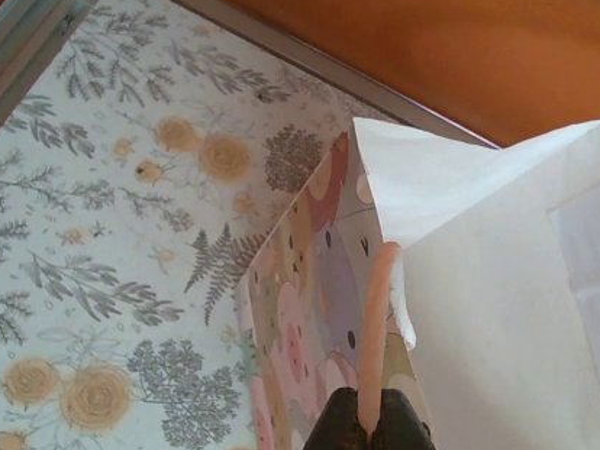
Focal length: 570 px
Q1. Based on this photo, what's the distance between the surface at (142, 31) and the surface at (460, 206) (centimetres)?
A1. 34.4 centimeters

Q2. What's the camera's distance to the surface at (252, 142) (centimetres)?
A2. 46.6 centimeters

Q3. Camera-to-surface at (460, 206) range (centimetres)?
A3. 23.2 centimeters

